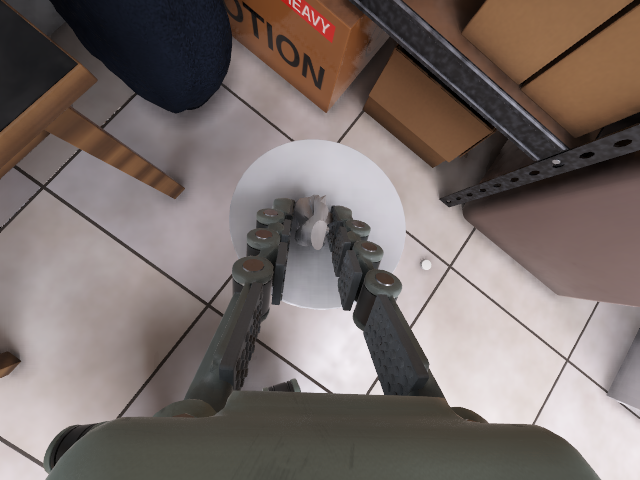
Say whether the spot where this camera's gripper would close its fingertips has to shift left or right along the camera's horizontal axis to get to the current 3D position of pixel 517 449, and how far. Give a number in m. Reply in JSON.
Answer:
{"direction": "right", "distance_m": 0.037}

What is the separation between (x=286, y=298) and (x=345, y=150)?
0.404 ft

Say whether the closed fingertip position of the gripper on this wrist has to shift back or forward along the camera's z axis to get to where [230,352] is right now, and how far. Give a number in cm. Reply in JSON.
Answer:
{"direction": "back", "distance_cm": 8.8}

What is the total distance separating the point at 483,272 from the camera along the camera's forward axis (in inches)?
26.86

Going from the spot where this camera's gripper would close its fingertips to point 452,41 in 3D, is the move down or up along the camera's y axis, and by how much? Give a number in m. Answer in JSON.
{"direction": "up", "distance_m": 0.280}

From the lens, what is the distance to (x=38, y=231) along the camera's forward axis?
0.537m

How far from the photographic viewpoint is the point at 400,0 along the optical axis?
348 millimetres

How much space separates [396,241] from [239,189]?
121 millimetres

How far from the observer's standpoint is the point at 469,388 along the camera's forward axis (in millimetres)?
653

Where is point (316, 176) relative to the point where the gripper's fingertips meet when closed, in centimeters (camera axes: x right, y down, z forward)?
(0.2, -4.3, 3.9)

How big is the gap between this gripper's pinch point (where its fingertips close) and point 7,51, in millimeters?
303

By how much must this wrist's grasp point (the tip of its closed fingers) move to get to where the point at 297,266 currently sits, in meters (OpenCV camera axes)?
(-0.010, 0.023, 0.020)

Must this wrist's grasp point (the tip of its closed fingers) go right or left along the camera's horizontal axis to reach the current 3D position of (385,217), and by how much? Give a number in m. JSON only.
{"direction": "right", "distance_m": 0.055}

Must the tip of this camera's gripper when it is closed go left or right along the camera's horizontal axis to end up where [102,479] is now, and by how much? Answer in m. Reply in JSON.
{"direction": "left", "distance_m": 0.021}

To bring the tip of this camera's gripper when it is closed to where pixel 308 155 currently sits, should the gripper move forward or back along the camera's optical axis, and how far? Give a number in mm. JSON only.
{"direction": "forward", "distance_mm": 42}

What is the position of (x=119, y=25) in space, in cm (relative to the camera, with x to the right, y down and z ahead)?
(-27.6, -29.5, 34.2)

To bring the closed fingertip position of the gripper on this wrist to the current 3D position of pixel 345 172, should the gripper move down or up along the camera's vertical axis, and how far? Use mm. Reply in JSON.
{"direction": "up", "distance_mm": 47}

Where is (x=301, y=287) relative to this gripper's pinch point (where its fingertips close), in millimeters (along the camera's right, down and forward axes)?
(-7, 37, 17)

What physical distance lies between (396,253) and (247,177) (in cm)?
12.2

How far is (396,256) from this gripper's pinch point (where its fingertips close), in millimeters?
72
